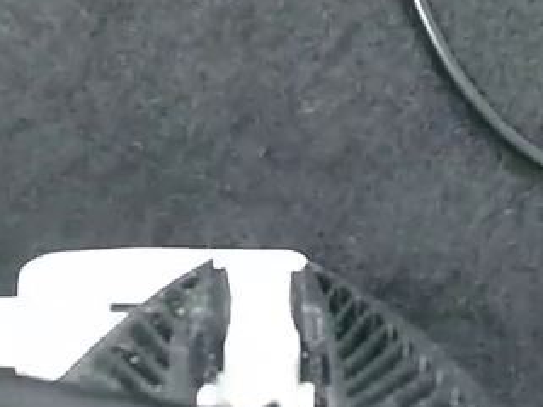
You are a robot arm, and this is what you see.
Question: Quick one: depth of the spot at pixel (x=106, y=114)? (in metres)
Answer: 0.147 m

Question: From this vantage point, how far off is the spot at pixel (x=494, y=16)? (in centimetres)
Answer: 14.9 cm

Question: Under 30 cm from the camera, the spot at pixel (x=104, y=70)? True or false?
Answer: True

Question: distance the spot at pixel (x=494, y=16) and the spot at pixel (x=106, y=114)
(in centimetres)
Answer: 7.7 cm

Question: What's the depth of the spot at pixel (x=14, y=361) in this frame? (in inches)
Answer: 5.0 in

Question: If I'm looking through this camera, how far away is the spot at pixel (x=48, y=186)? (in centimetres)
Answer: 14.6 cm

